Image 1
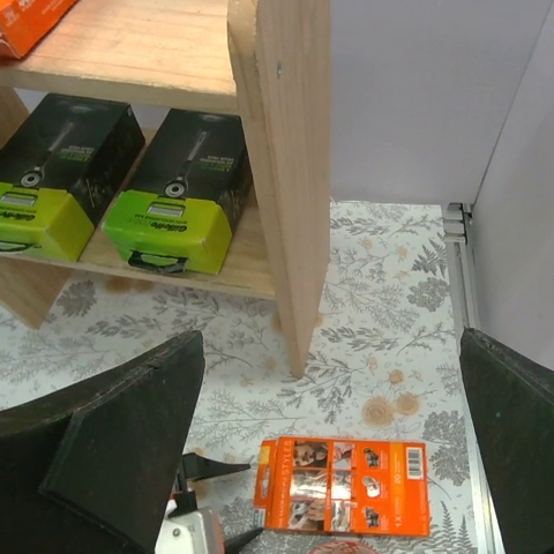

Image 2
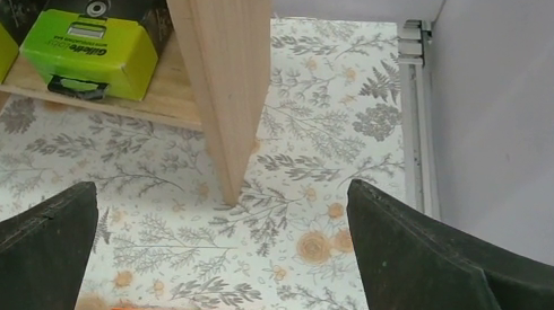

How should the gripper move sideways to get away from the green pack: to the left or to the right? right
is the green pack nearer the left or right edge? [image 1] left
